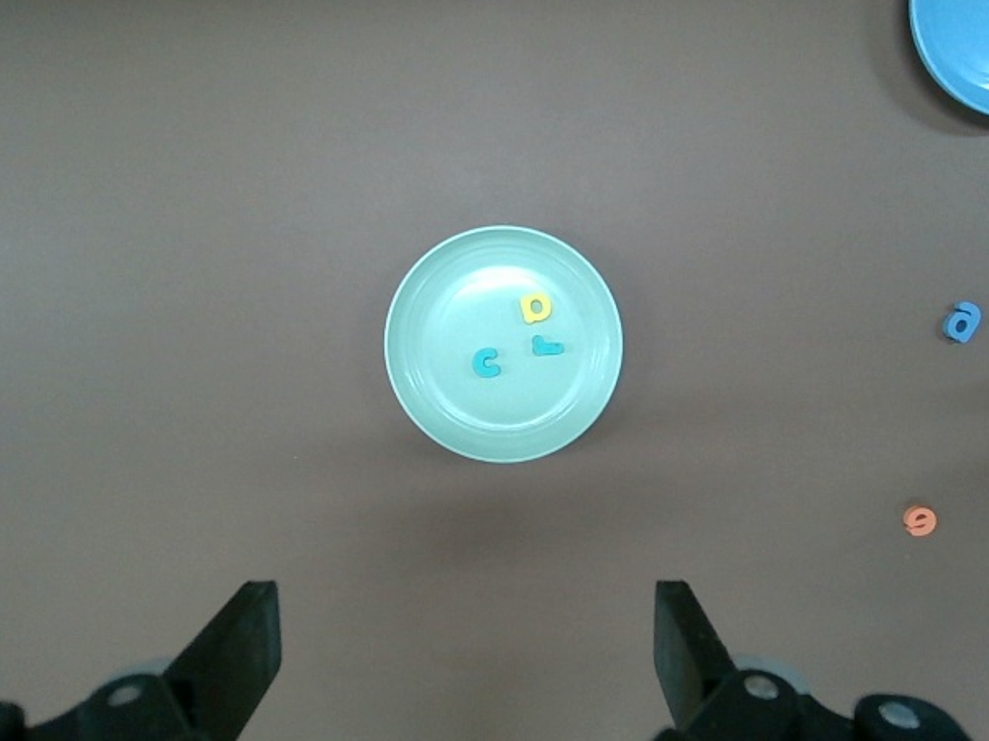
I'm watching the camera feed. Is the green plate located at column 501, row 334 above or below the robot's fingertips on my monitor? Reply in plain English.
In the image, the green plate located at column 501, row 334 is above the robot's fingertips.
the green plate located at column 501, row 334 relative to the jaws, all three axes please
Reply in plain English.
0.3 centimetres right, 4.5 centimetres up and 38.9 centimetres forward from the fingertips.
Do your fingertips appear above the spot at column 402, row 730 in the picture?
Yes.
